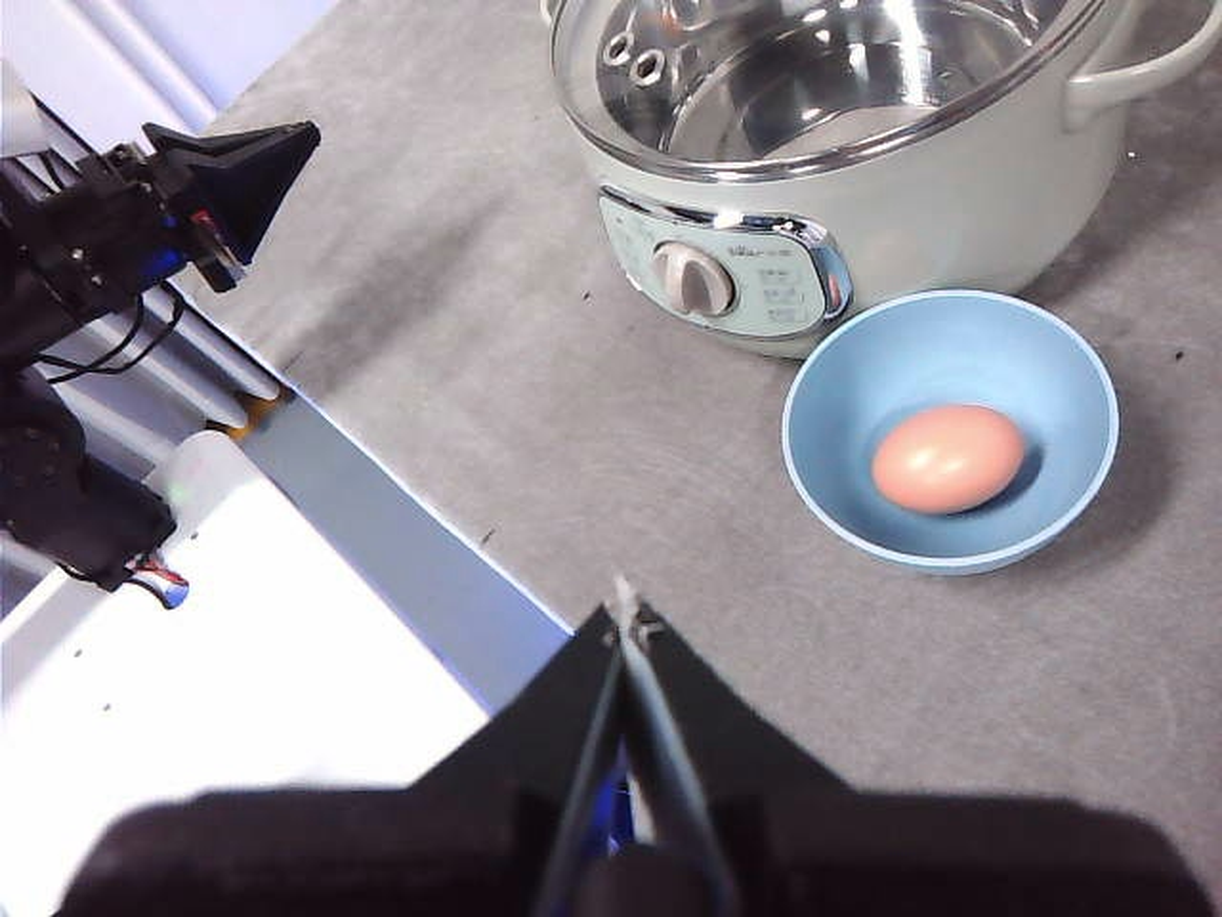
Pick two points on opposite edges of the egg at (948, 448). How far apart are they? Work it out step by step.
True size ≈ 4.3 cm
Edge pixels: (948, 405), (948, 512)
Size in the image = 512 - 405 = 107 px
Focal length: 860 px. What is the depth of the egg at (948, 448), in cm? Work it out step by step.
Depth = focal length * true size / size in the image = 860 * 4.3 / 107 = 34.6 cm
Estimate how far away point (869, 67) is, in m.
0.451
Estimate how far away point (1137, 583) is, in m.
0.330
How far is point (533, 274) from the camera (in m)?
0.532
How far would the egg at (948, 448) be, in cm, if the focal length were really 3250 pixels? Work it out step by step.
Depth = focal length * true size / size in the image = 3250 * 4.3 / 107 = 130.6 cm
